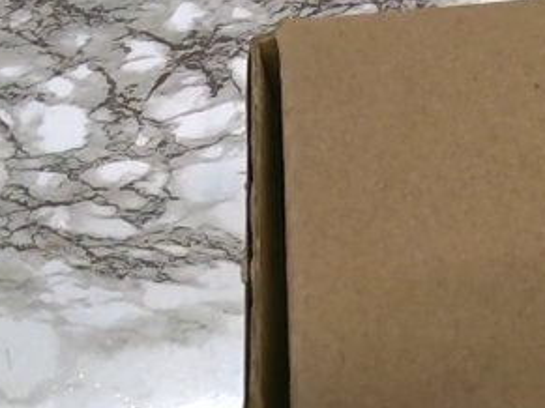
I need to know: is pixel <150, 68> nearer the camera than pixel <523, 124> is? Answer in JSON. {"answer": false}
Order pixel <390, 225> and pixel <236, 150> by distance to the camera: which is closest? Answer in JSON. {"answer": "pixel <390, 225>"}
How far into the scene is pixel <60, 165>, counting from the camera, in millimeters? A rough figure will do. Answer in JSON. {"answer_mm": 307}
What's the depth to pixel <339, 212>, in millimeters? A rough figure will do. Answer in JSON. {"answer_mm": 80}
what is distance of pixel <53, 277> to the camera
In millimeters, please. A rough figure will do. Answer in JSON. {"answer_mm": 291}
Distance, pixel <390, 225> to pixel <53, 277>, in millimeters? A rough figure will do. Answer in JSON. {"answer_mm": 235}
